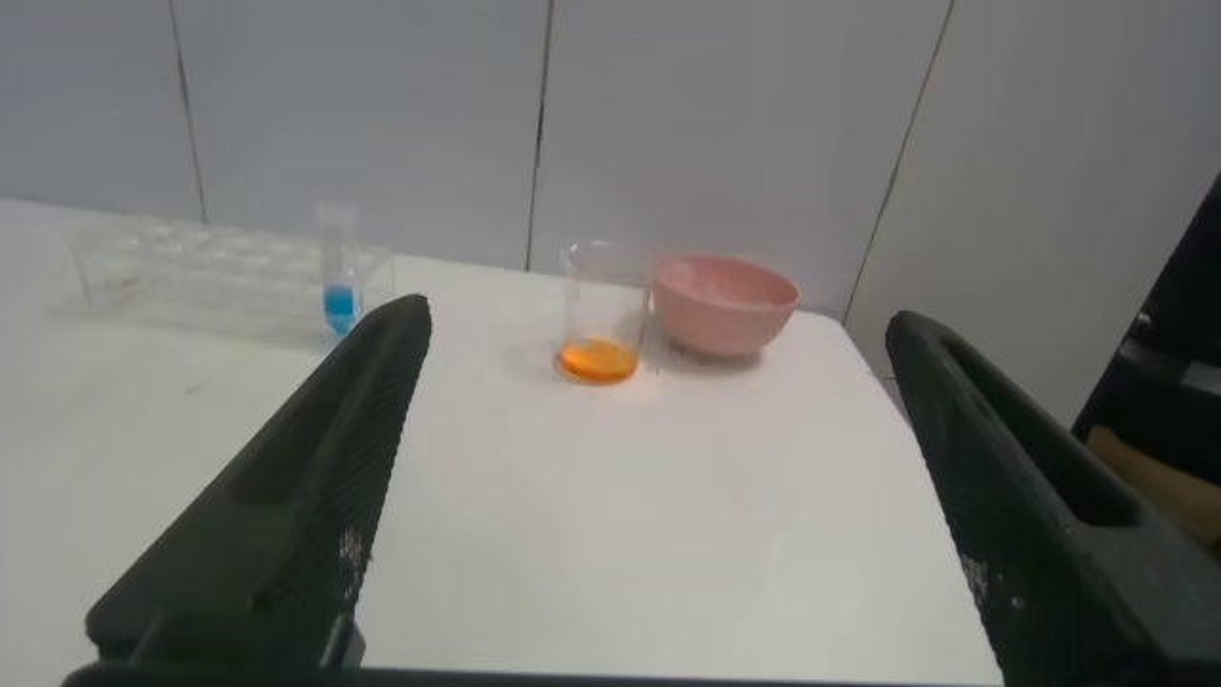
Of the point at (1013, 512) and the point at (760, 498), the point at (760, 498) is lower.
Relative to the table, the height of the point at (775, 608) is 0 centimeters.
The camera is 28 centimeters above the table.
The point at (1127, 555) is 23 centimeters above the table.
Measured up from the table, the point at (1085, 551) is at 23 centimeters.
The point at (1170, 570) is 23 centimeters above the table.
